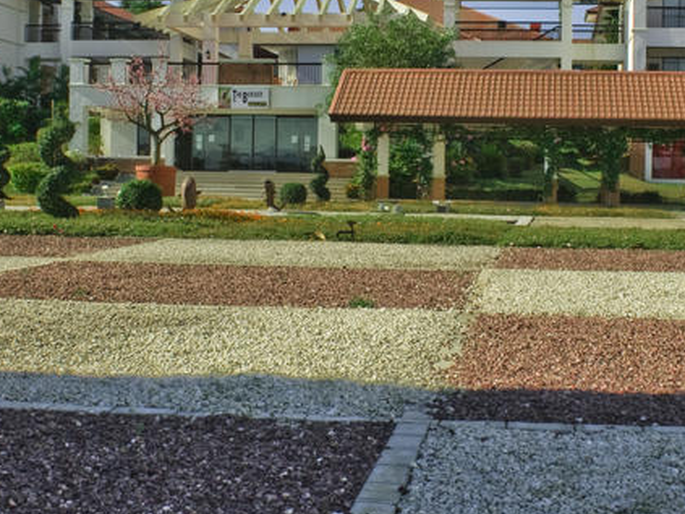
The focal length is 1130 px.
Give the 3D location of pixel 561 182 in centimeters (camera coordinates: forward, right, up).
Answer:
(3256, 632, 216)

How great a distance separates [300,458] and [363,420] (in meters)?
0.80

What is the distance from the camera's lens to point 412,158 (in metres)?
32.6

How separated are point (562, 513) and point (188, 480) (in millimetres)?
1482

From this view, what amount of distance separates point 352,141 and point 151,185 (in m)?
11.5

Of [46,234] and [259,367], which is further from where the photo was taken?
[46,234]

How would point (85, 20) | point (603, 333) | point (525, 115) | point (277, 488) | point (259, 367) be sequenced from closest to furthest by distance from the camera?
point (277, 488)
point (259, 367)
point (603, 333)
point (525, 115)
point (85, 20)

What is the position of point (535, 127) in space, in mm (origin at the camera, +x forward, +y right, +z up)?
(32269, 5533, 3726)

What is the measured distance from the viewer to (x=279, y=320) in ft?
30.8

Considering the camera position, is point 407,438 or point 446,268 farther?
point 446,268

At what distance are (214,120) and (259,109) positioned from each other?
190 centimetres

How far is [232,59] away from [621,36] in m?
16.8

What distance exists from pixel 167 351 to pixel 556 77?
91.8 feet

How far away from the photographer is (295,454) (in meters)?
5.06

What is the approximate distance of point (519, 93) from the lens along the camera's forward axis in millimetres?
33336

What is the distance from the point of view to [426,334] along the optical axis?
343 inches

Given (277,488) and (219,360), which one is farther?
(219,360)

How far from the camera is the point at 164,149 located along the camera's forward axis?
135ft

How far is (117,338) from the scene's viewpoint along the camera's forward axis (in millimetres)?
8378

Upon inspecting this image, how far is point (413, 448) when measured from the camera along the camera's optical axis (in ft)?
17.0

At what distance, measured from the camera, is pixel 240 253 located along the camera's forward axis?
1581 cm

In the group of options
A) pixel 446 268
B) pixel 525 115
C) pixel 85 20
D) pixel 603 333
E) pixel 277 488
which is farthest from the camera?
pixel 85 20

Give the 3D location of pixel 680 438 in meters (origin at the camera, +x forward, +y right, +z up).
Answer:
(5.35, 1.59, -0.85)
